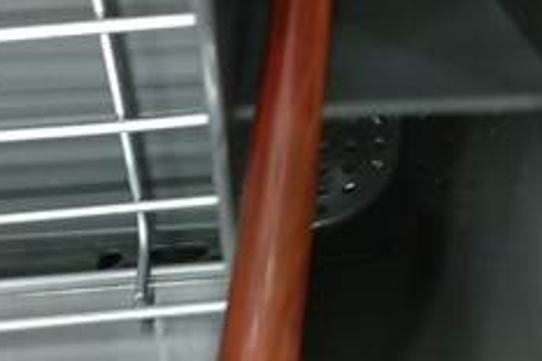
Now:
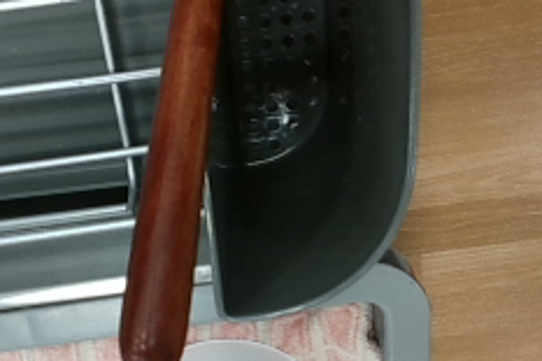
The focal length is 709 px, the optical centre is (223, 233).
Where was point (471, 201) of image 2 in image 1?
hidden
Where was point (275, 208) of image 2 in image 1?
[321, 318]
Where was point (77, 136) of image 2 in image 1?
[76, 173]
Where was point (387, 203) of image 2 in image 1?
out of view
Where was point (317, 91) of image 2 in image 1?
[383, 154]
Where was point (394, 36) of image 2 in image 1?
[541, 262]
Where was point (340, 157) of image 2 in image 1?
[412, 277]
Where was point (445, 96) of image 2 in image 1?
hidden
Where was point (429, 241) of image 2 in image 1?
hidden
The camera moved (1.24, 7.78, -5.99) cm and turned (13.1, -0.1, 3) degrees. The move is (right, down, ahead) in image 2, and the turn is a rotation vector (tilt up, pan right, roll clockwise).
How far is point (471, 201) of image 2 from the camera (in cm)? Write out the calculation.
Same point in image 1: hidden, so can't triangulate
Depth by eye ≈ 36.1 cm
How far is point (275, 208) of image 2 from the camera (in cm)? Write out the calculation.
Same point in image 1: (321, 318)
Lens distortion: small
With the camera's turn undone = (321, 318) rotated by (-13.1, 0.1, -3) degrees = (337, 484)
Disparity in y = 484 - 208 = 276 px
Pixels from centre = 484 - 233 = 251 px
Depth = (focal length × move down - pixels from centre × move ahead) / disparity = (709 × 7.78 - 251 × (-5.99)) / 276 = (5516.02 - (-1503.49)) / 276 = 7019.51 / 276 = 25.4 cm
